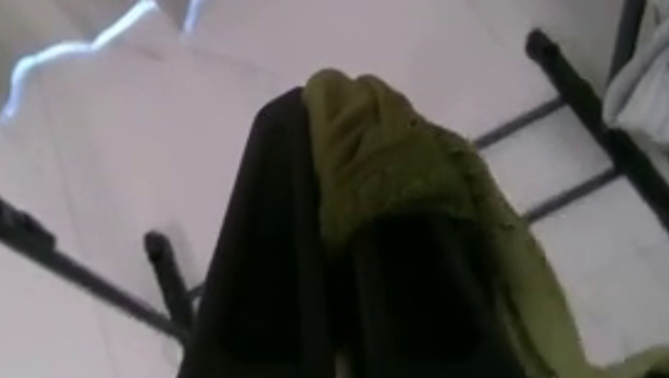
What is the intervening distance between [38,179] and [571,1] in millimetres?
1005

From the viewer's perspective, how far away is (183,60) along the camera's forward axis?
149.2cm

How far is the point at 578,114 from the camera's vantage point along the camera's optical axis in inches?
50.36

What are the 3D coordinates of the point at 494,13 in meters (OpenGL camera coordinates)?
(0.276, 0.304, -1.397)

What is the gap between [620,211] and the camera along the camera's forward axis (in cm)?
122.7

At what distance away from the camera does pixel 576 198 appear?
1244 mm

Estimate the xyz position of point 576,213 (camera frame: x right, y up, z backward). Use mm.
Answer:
(358, -35, -1237)

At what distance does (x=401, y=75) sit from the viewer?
1.371 m

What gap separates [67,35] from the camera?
60.00 inches

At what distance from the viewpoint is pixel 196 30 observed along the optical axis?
4.971 feet

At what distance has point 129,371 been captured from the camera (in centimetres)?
127.4

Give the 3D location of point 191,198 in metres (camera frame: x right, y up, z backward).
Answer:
(-0.248, -0.017, -1.372)

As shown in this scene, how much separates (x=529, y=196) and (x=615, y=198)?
0.399 feet

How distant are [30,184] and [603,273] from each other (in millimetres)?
995

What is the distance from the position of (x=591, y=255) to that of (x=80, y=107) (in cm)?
94.4

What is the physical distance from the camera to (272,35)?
1474 millimetres

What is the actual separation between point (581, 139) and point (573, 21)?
22.0cm

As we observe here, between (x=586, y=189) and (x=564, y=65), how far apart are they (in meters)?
0.204
